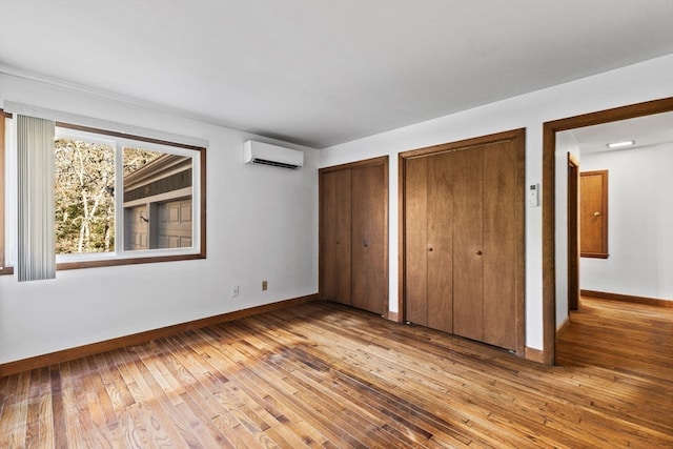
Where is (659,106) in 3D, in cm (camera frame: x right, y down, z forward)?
(227, -83, 217)

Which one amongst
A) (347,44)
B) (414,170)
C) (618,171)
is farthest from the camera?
(618,171)

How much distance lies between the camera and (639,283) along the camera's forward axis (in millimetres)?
4547

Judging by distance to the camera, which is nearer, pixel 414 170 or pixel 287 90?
pixel 287 90

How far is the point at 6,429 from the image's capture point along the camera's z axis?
70.7 inches

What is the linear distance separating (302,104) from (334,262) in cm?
236

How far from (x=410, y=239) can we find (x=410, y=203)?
422mm

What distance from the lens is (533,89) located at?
8.83ft

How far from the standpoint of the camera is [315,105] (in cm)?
307

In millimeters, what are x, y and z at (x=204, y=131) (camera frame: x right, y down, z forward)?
(-1517, -1064, 3551)

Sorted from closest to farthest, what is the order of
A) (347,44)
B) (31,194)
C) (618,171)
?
1. (347,44)
2. (31,194)
3. (618,171)

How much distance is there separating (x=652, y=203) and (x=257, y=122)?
5.62m

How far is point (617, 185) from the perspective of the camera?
4.73 m

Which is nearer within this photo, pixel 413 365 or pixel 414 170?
pixel 413 365

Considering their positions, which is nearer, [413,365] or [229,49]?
[229,49]

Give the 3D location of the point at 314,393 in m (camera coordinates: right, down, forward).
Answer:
(-0.15, 1.19, 2.17)

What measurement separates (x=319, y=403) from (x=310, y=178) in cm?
328

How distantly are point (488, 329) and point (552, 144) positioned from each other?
1783 mm

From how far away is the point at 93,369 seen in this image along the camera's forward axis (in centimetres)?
252

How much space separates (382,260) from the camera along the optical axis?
397 cm

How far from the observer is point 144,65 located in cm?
228

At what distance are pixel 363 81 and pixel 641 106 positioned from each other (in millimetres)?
2033

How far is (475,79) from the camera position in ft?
8.19
